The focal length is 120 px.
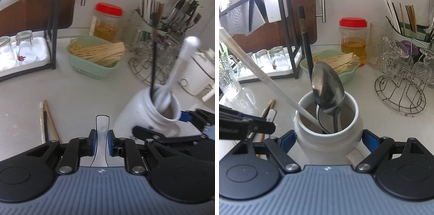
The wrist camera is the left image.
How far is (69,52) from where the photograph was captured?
0.893ft

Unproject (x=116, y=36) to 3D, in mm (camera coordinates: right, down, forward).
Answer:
(35, -269, 414)

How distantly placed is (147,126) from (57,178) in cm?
14.6

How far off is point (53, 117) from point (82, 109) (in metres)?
0.066

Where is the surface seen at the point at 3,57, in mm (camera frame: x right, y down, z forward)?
(-282, -133, 225)

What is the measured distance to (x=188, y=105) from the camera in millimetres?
421

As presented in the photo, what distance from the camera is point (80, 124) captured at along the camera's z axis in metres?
0.248

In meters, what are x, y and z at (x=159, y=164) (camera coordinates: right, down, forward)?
(0.030, 0.033, 0.062)

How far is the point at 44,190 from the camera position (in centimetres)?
4.1

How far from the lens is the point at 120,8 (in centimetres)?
30.4

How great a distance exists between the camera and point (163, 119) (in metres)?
0.158

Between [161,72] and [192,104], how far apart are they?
193 mm

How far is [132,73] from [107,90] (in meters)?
0.132

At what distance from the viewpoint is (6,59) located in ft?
0.770

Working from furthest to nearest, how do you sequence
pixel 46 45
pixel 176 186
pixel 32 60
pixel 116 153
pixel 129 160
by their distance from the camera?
1. pixel 46 45
2. pixel 32 60
3. pixel 116 153
4. pixel 129 160
5. pixel 176 186

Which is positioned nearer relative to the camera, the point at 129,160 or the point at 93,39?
the point at 129,160

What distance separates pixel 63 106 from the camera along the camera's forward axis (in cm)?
25.6

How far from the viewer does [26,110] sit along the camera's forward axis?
0.725ft

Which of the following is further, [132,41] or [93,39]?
[132,41]

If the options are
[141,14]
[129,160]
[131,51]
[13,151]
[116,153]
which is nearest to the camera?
[129,160]

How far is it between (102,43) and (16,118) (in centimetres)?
31.1

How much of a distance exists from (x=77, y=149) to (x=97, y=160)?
15.3cm

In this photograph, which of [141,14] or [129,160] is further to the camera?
[141,14]
